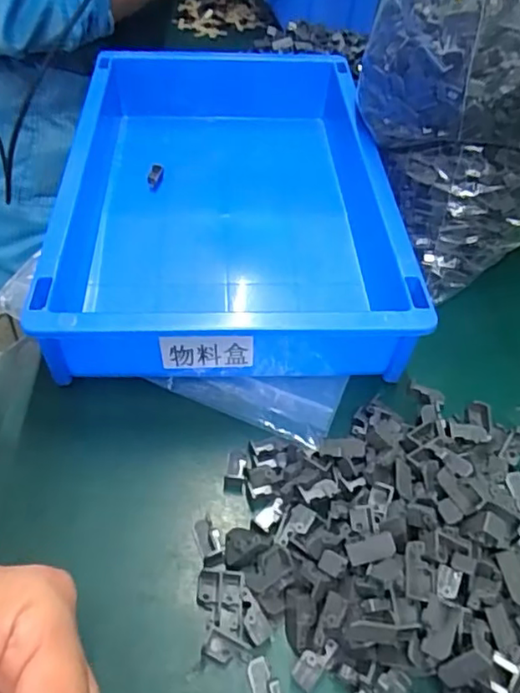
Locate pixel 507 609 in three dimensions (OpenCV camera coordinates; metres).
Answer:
(0.104, 0.111, 0.264)

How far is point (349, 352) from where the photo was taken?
1.125ft

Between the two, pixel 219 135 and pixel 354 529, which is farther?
pixel 219 135

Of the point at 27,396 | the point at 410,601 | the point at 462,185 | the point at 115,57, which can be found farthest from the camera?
the point at 115,57

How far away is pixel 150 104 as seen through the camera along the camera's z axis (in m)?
0.499

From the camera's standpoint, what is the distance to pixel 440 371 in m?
0.361

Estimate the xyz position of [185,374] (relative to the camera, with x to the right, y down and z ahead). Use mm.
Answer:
(-43, 15, 337)

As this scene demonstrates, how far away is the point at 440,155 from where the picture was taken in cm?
37.0

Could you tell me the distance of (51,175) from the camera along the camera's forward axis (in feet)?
2.199

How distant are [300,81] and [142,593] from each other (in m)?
0.408

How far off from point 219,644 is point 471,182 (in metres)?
0.296

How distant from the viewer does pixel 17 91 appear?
61.7 centimetres

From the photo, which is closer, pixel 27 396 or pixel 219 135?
pixel 27 396

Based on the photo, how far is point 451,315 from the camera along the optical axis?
394mm

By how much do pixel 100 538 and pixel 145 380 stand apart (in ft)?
0.287

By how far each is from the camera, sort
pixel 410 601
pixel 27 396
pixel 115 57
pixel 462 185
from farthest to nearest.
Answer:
pixel 115 57
pixel 462 185
pixel 27 396
pixel 410 601

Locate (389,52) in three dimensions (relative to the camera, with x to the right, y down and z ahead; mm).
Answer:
(79, -181, 348)

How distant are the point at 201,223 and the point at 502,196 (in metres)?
0.202

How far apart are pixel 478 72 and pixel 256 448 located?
244 millimetres

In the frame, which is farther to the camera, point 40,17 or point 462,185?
point 40,17

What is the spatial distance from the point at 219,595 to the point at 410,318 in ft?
0.525

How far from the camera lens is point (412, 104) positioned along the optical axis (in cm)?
34.7

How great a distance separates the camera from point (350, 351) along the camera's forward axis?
34.3 cm
